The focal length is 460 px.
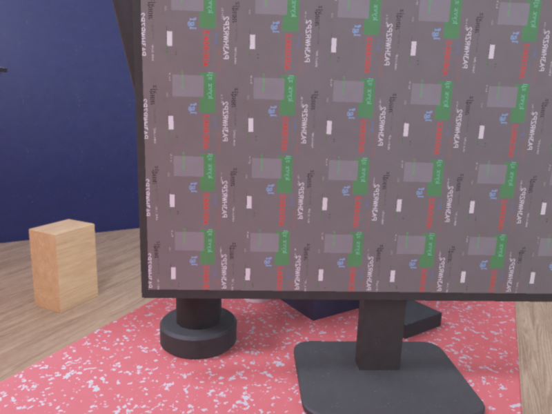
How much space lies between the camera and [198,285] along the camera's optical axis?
571 mm

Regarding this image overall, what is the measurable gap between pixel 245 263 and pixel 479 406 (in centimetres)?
32.7

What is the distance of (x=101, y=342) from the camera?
686mm

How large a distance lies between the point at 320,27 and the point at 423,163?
0.197 meters

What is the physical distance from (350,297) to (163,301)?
39.1 centimetres

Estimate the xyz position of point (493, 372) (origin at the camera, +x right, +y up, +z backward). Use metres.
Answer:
(0.299, -0.229, -0.641)

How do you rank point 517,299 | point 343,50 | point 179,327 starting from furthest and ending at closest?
point 179,327
point 517,299
point 343,50

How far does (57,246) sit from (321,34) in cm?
220.3

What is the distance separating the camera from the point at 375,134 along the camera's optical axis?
54.1 centimetres

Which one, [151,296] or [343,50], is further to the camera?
[151,296]

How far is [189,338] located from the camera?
0.641 meters

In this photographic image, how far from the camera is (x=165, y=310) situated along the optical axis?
799 millimetres

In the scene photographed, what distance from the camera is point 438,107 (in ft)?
1.765

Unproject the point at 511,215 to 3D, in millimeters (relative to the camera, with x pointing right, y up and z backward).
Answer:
(290, -11, -571)

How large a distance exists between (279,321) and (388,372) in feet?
0.703

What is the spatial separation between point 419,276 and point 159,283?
32.2cm

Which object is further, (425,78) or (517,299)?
(517,299)

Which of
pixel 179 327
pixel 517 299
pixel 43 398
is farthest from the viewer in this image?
pixel 179 327

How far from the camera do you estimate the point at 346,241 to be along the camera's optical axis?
568mm

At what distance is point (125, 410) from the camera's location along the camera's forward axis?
53.8 cm

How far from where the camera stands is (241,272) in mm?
570

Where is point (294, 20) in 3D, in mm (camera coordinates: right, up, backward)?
(21, 205, -509)
